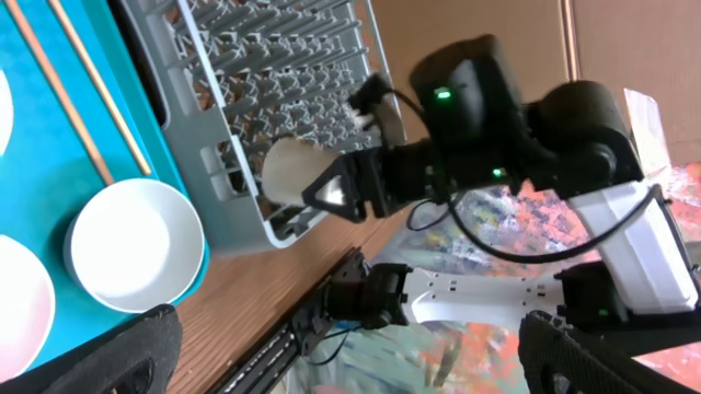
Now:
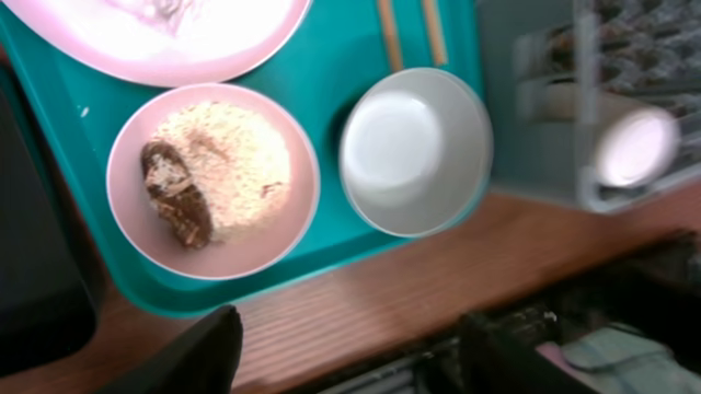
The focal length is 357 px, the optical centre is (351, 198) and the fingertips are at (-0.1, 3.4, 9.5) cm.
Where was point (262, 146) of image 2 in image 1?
out of view
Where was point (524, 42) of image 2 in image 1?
[205, 151]
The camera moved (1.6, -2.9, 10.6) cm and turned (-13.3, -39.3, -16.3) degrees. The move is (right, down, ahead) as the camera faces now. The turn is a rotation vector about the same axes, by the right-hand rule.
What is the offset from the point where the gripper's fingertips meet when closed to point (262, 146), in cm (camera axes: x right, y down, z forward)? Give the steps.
Match in image 1: out of view, so can't triangulate
Depth: about 24.5 cm
Right of the camera = (x - centre x) * depth / focal length = (262 - 351) * 24.5 / 357 = -6.1 cm
Down from the camera = (y - centre y) * depth / focal length = (146 - 198) * 24.5 / 357 = -3.6 cm
Offset = (right, down, depth) - fingertips = (-6.1, -3.6, 24.5) - (-0.1, 3.4, 9.5) = (-6.0, -7.0, 15.0) cm
Between the fingers? no
